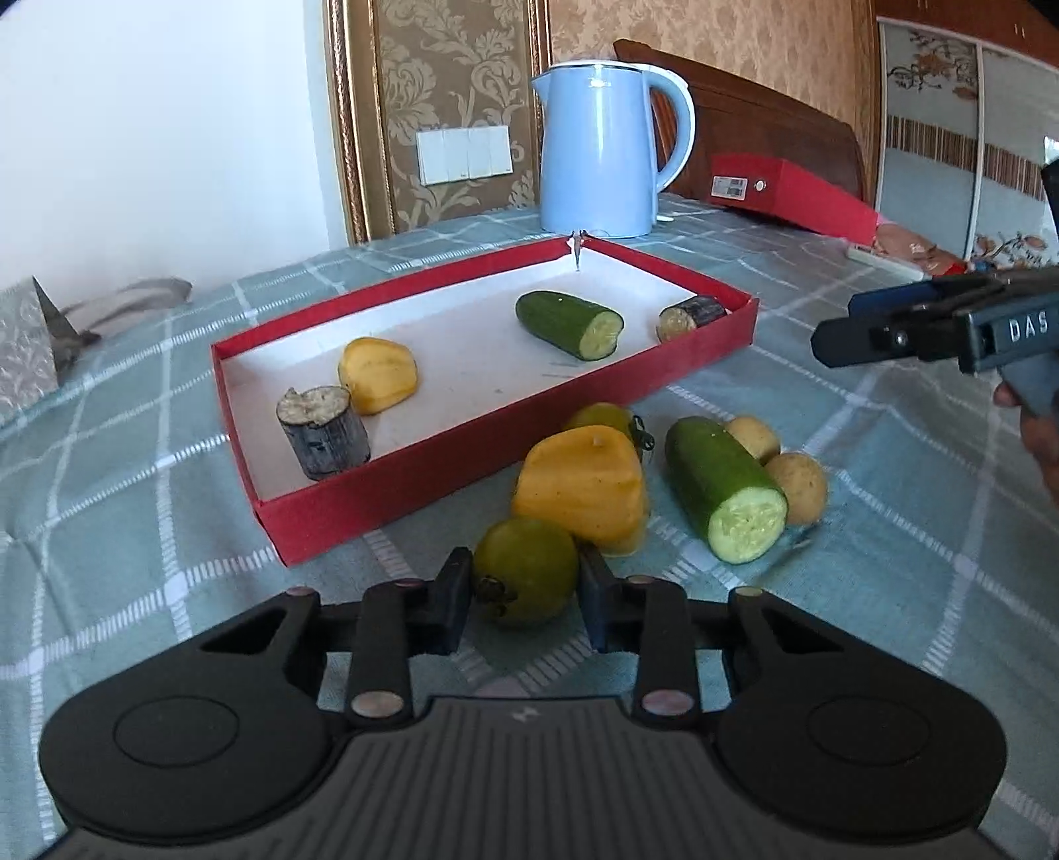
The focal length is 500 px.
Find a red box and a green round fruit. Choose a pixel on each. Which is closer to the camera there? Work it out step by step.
Red box: pixel (759, 183), depth ≈ 64.8 cm
Green round fruit: pixel (527, 562), depth ≈ 13.1 cm
Compare the depths: 13.1 < 64.8
Closer to the camera: green round fruit
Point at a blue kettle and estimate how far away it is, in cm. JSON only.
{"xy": [601, 177], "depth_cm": 53.1}
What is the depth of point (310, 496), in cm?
16.0
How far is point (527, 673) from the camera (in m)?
0.138
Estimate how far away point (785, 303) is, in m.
0.391
